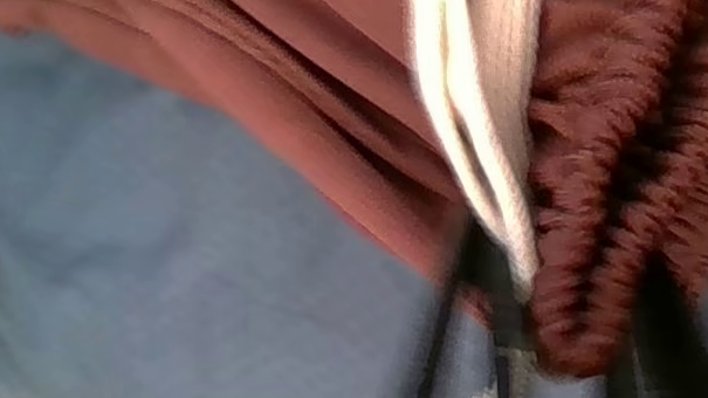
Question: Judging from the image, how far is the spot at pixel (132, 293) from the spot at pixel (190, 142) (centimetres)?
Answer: 7 centimetres.

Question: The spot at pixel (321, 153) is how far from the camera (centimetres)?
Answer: 19 centimetres.

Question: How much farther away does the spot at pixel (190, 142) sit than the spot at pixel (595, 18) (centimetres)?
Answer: 18 centimetres.

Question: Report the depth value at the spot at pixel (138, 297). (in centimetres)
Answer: 32 centimetres.

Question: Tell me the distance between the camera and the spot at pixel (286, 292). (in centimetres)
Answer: 27 centimetres.

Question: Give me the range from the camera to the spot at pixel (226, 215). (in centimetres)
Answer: 29 centimetres.

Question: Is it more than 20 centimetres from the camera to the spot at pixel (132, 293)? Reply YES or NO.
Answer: YES.

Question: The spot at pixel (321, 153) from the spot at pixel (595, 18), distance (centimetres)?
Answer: 9 centimetres.

